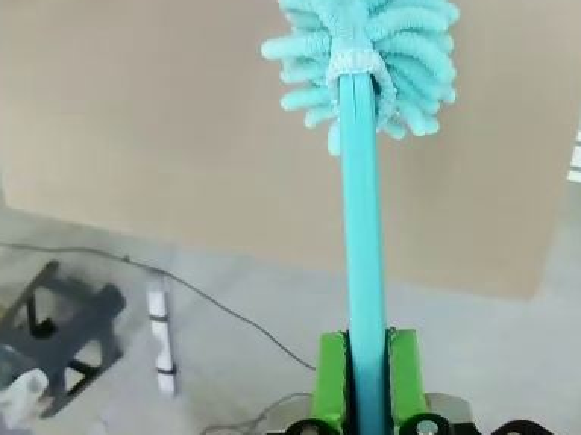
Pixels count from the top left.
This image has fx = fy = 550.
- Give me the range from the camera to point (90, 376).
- 6.0 feet
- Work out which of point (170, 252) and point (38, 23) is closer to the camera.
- point (38, 23)
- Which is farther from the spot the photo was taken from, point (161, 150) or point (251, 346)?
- point (251, 346)
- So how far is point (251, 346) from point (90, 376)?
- 2.0 feet
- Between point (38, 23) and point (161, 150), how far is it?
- 0.6 feet
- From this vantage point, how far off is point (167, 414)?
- 6.6 feet
